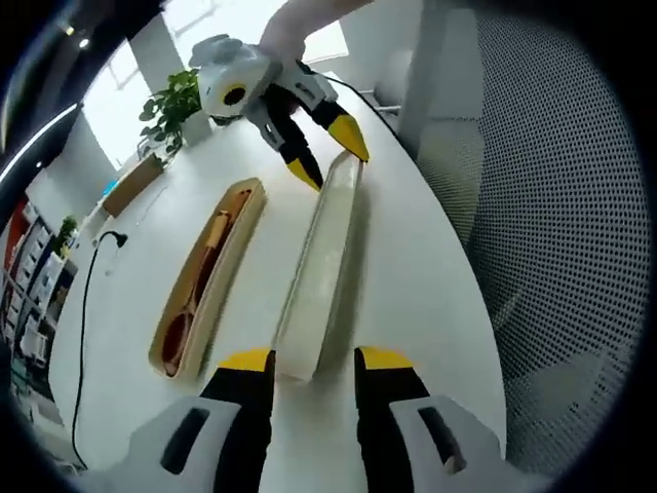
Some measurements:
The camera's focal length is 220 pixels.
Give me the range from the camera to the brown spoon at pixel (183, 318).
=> Around 15.5 cm.
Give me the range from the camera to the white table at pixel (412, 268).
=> Around 15.2 cm.
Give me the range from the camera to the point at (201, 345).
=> Around 14.6 cm.
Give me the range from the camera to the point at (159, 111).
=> Around 60.3 cm.
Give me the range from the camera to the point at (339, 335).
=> Around 13.6 cm.
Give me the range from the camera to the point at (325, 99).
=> Around 16.1 cm.
